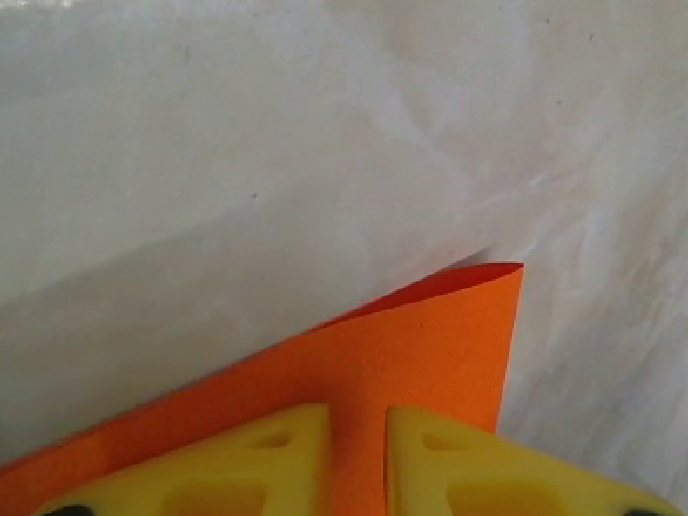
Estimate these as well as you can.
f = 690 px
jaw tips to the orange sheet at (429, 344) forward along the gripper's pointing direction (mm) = 13
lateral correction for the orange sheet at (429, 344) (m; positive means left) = -0.01
